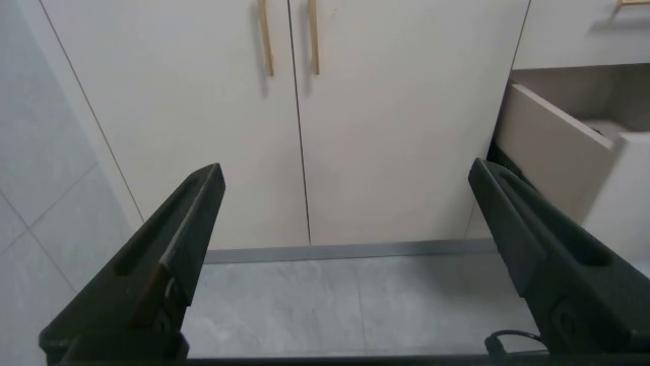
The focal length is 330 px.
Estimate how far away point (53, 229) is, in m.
0.582
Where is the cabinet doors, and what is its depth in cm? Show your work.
Pixel: (385, 121)
Edges: (301, 122), (493, 122)
Span in pixels = 493 - 301 = 192 px
Actual span ≈ 39.6 cm
Depth = focal length * actual span / span in pixels = 330 * 39.6 / 192 = 68.1 cm
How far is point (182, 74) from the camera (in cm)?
60.3
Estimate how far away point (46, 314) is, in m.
0.560
